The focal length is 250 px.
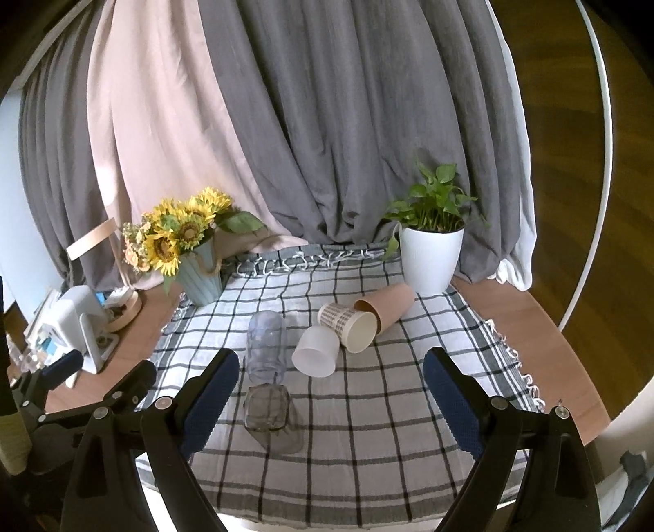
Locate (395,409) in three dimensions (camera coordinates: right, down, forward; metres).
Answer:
(0.092, 0.181, 0.314)

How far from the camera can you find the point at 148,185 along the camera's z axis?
1.672ft

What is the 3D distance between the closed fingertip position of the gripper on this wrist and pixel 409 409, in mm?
257

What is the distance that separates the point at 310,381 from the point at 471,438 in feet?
1.121

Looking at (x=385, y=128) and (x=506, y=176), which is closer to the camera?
(x=506, y=176)

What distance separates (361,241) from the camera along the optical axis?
0.658m

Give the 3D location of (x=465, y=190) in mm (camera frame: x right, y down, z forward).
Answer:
(299, -199, 473)

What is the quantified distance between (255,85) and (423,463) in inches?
28.29

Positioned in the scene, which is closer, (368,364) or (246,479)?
(246,479)

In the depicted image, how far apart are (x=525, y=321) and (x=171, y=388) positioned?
71.3cm

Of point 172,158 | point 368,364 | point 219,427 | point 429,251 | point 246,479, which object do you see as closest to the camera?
point 246,479

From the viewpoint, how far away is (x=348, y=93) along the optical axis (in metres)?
0.405

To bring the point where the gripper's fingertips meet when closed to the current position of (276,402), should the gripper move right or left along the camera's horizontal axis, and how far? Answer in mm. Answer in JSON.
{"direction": "left", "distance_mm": 63}

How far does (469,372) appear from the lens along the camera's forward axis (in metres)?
0.340

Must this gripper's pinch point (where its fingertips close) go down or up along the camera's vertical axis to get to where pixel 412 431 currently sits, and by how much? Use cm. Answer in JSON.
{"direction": "down", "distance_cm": 16.4}

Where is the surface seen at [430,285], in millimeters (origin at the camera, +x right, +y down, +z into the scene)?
(211, 8, 501)

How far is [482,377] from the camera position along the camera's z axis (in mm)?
326

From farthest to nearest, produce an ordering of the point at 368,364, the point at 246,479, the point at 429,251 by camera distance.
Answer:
1. the point at 429,251
2. the point at 368,364
3. the point at 246,479

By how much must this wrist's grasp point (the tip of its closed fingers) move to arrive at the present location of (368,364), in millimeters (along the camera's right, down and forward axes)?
(61, 99, 262)

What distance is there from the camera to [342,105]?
0.438 metres

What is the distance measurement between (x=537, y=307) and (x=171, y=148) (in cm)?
97.6

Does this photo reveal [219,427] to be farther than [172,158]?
No

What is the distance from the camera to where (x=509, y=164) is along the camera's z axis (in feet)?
1.228

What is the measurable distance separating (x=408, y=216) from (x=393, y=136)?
22.9 cm

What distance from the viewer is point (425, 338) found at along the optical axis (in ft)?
1.378

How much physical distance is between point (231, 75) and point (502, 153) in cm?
62.1

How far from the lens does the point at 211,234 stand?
52.9cm
